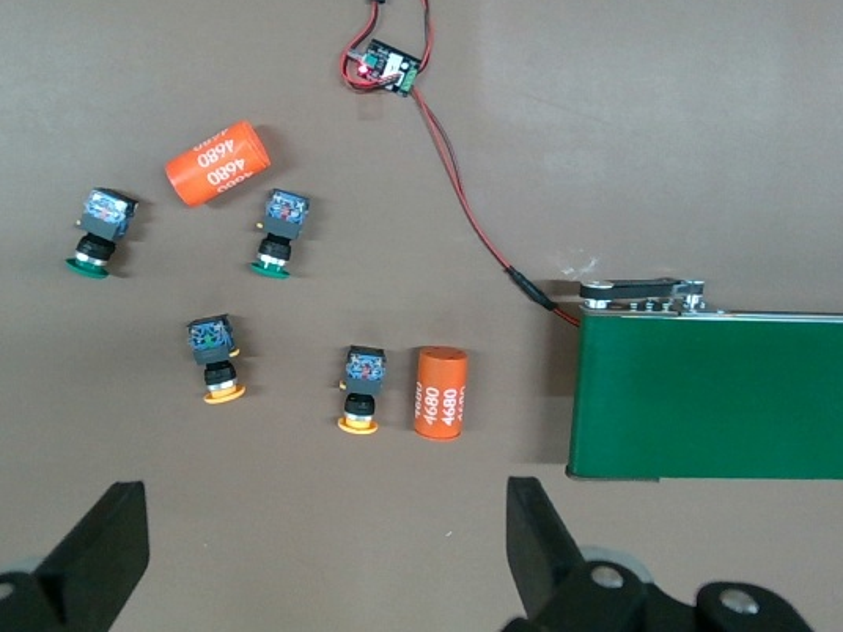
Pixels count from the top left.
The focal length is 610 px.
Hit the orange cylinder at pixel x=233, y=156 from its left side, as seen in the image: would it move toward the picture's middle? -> yes
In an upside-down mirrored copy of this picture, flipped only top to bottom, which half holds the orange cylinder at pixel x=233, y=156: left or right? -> left
